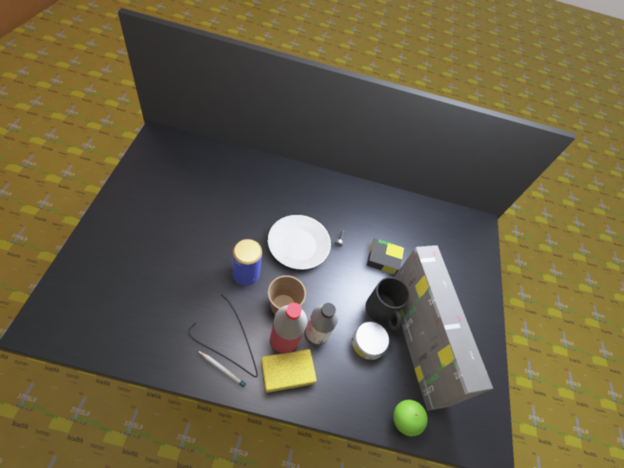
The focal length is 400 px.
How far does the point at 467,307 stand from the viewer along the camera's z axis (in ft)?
3.532

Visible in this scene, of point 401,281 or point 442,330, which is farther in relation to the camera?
point 401,281

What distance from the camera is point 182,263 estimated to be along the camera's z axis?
101.3 cm

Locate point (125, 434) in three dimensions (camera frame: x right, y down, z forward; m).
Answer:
(-0.705, 0.759, 1.533)

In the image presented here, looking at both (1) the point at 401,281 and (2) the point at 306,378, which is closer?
(2) the point at 306,378

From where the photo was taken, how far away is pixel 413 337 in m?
0.956

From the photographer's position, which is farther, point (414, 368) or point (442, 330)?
point (414, 368)

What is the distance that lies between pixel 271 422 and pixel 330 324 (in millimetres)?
981

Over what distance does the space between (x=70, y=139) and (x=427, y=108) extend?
80.56 inches

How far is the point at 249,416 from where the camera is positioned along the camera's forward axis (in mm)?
1635

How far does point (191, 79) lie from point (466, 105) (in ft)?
2.355

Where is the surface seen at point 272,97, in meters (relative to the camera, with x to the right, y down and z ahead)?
(-0.106, -0.365, 1.085)

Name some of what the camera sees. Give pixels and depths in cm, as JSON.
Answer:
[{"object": "can", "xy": [370, 340], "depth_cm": 94.7}, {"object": "cup", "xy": [285, 292], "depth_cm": 99.7}, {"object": "bottle", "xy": [321, 324], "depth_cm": 86.0}, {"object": "sponge", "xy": [288, 370], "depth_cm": 88.1}]

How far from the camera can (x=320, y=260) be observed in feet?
3.474

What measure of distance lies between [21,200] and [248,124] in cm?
149.1

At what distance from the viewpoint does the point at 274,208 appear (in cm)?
114.9

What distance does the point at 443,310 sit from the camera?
84.0 cm

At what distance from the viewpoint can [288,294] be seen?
1003 mm
